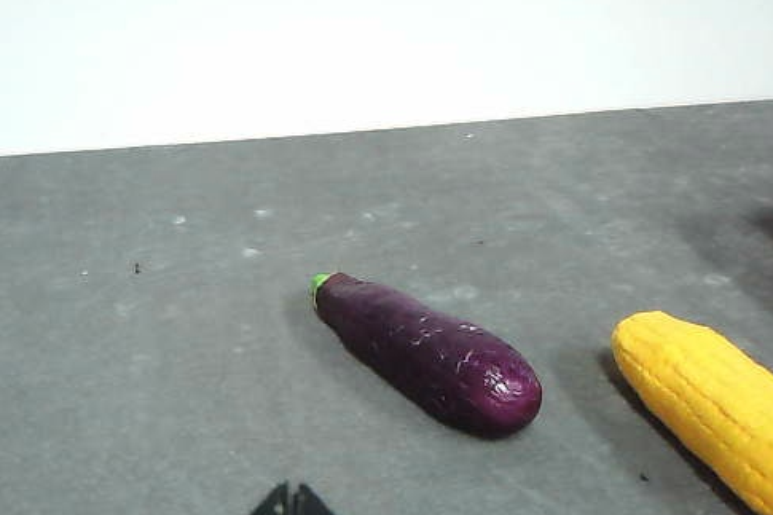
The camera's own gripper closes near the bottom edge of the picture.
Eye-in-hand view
Counting only the direction the gripper points, the yellow corn cob at (710, 407) is ahead of the jaw tips by 15 cm.
Horizontally, the purple eggplant at (431, 354) is offset from the gripper to the right.
The lateral move that lines the hand up with the yellow corn cob at (710, 407) is 17 cm to the right.
The remaining forward travel before the fingers are even with the purple eggplant at (431, 354) is 19 cm.
